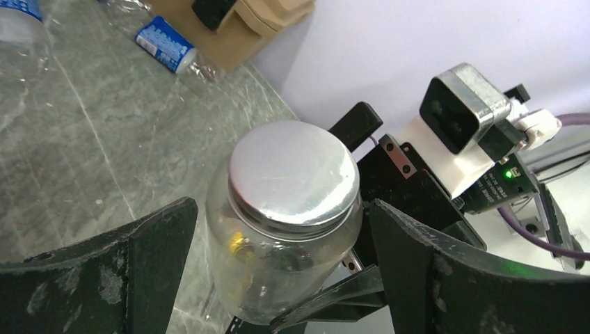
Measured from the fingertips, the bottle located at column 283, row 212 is 4 centimetres away.
